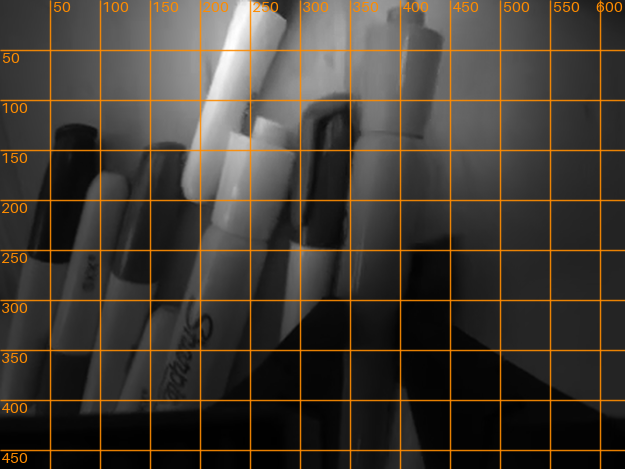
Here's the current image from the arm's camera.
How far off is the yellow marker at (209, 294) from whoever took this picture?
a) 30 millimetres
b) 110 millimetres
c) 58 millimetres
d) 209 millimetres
b
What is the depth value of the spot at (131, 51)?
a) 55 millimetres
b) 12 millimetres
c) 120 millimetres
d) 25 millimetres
c
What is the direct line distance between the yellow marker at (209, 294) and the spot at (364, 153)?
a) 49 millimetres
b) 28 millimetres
a
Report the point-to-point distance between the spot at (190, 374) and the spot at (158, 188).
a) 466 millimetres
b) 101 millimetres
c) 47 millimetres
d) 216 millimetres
c
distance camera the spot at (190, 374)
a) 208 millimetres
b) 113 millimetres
b
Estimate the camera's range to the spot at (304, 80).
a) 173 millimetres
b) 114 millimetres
b
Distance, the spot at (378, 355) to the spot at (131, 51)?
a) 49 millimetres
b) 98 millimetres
b
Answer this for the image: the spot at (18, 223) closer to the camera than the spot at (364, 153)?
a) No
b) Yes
a
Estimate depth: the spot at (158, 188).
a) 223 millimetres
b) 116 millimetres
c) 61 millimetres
b
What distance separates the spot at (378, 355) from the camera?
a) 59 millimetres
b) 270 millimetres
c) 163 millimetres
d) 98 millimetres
d
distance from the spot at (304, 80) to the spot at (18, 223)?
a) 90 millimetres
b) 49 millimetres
a
